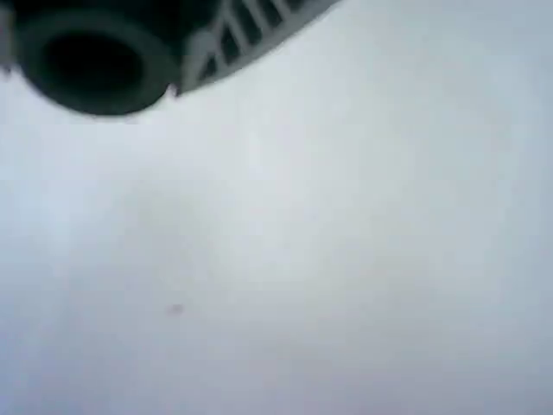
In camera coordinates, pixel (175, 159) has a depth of 18.1 cm.
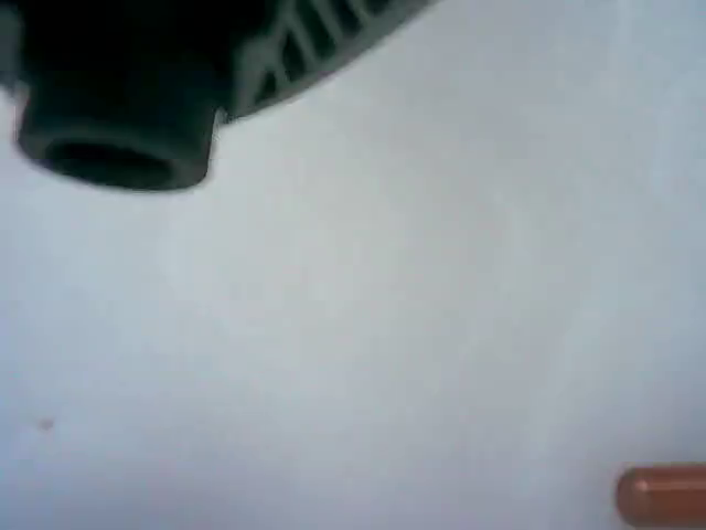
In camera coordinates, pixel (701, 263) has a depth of 19.9 cm.
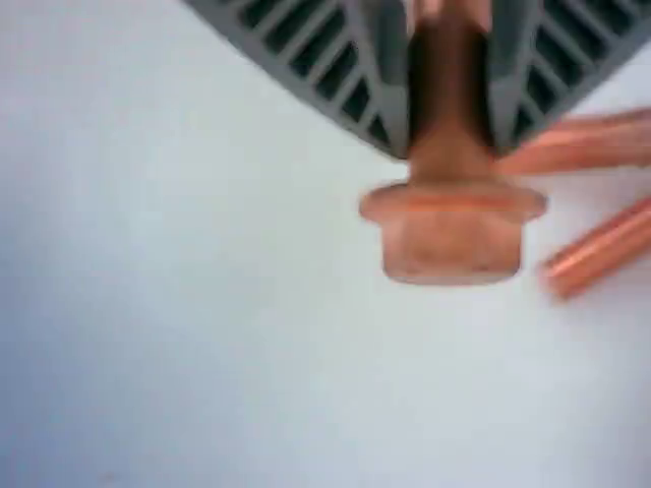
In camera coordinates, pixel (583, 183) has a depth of 18.9 cm.
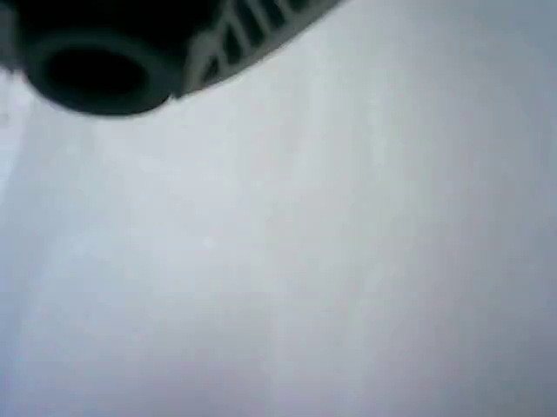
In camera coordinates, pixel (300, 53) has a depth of 18.6 cm.
